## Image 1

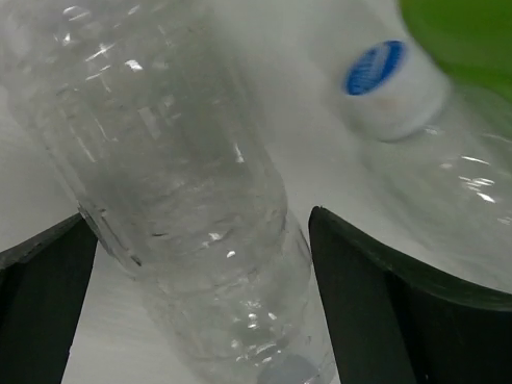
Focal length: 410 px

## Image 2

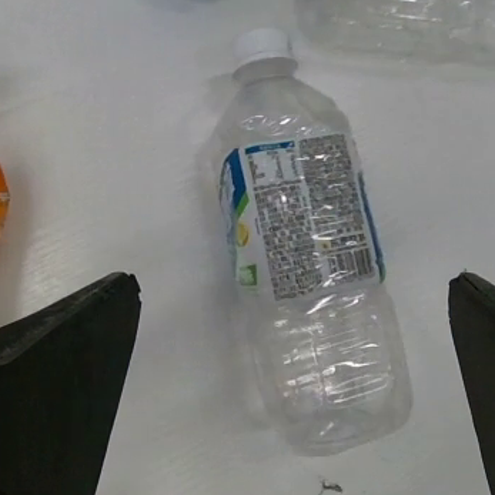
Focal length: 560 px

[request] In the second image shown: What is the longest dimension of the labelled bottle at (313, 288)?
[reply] 19.7 cm, roughly.
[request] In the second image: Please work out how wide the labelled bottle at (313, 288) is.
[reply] About 6.5 cm, judging by the image.
